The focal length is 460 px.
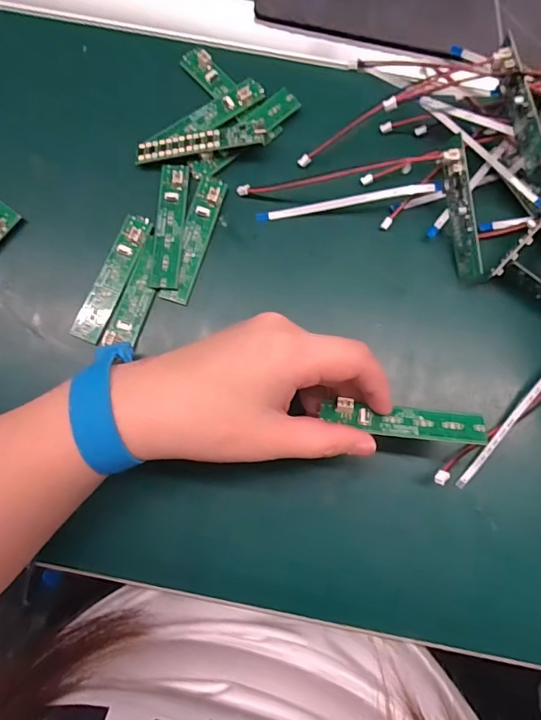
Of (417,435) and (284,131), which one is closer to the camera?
(417,435)

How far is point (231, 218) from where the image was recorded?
289mm

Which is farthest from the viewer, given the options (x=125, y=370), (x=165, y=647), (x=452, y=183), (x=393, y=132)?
(x=393, y=132)

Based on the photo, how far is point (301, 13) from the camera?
1.031ft

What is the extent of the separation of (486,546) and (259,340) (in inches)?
7.22

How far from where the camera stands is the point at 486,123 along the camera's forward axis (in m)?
0.282

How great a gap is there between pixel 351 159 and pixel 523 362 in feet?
0.550

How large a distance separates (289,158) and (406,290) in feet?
0.373

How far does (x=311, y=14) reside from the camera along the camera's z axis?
12.39 inches

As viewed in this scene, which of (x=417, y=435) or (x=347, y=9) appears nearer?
(x=417, y=435)

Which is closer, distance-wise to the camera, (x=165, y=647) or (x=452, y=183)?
(x=165, y=647)

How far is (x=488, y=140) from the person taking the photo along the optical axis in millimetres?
285

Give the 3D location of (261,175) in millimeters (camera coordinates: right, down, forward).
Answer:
(-6, -119, 292)

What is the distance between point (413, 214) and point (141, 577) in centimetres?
27.8

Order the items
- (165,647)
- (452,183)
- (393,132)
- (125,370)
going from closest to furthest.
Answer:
(125,370) < (165,647) < (452,183) < (393,132)

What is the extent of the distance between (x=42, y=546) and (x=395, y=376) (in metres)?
0.214

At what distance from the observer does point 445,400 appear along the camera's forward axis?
0.893ft

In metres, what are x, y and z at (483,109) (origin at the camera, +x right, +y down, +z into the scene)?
(0.133, -0.156, 0.283)

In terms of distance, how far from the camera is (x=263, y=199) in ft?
0.957

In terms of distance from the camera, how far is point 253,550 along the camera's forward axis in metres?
0.277

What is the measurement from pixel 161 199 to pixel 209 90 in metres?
0.085

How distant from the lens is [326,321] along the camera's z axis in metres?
0.283

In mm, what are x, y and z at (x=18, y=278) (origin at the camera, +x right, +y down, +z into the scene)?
(-155, -50, 280)
